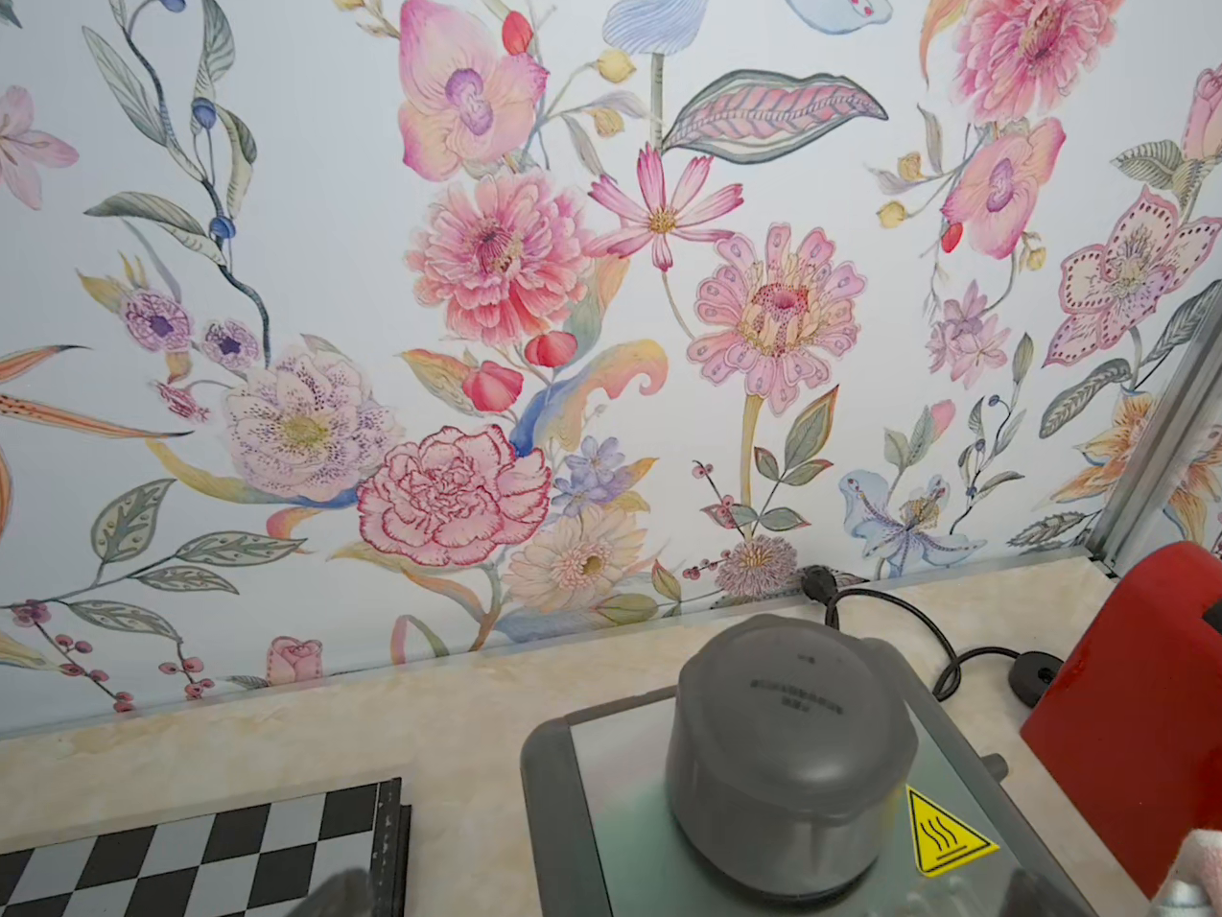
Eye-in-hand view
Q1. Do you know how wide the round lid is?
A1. 72 millimeters.

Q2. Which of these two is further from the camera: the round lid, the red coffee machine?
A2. The red coffee machine.

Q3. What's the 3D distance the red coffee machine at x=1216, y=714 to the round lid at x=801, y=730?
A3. 395 millimeters.

